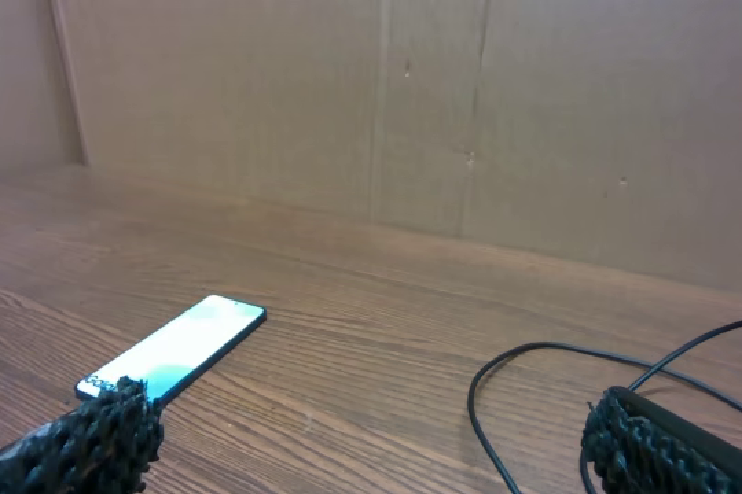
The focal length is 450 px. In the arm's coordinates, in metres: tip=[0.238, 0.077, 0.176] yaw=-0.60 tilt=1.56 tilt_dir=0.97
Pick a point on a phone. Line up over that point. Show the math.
Phone: at (177, 351)
Going straight down, the gripper lands: below the image
Offset right in the image: about -0.174 m
Offset up in the image: about 0.238 m
Image right, in the arm's axes = (cos(yaw), sin(yaw)) = (cos(-0.60), sin(-0.60)) = (0.825, -0.565)
Image up, in the arm's axes = (-sin(yaw), cos(yaw)) = (0.565, 0.825)
Move = offset right * image right + offset up * image up = -0.174 * (0.825, -0.565) + 0.238 * (0.565, 0.825) = (-0.009, 0.295) m
Goal = tip + move = (0.238, 0.077) + (-0.009, 0.295) = (0.229, 0.372) m
Length of the move = sqrt((-0.009)^2 + 0.295^2) = 0.295 m
Lined up to begin with (within 0.02 m)? 0.295 >= 0.02, so no
